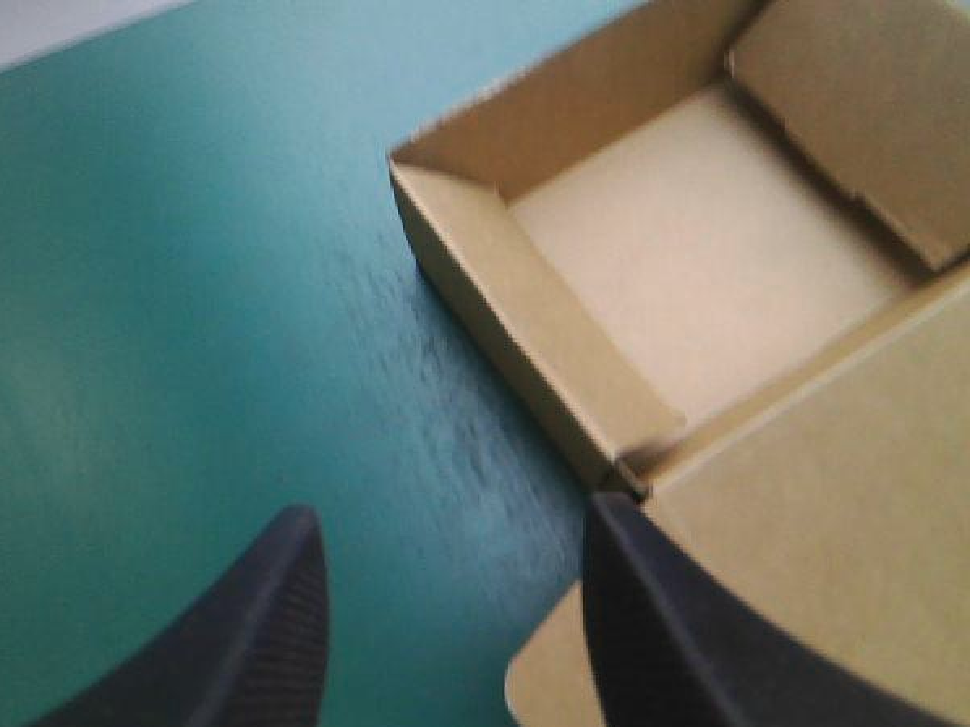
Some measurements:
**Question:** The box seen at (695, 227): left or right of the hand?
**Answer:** Relative to my fingers, the box is on my right.

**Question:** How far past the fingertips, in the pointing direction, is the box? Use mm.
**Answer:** The gripper's remaining advance to be level with the box is 373mm.

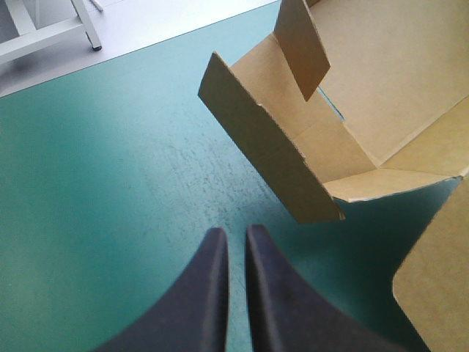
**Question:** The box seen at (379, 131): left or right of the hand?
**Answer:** Relative to my fingers, the box seen at (379, 131) is on my right.

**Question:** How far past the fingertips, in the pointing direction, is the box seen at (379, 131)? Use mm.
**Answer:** The gripper's remaining advance to be level with the box seen at (379, 131) is 279mm.

